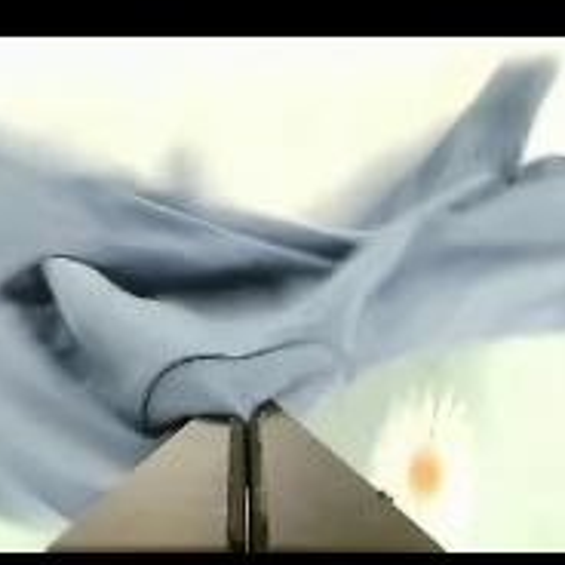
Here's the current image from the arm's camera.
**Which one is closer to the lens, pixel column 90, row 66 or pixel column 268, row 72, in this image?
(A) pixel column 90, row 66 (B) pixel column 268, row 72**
A

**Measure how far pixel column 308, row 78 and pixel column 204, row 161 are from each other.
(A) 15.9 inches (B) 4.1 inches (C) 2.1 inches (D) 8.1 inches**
B

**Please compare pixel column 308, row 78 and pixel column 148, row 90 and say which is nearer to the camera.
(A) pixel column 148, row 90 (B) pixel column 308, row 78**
A

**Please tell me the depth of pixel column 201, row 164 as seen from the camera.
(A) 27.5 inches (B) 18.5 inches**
B

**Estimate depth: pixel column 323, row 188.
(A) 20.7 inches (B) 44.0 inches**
A

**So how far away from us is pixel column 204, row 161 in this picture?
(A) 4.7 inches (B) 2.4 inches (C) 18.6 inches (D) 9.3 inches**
C

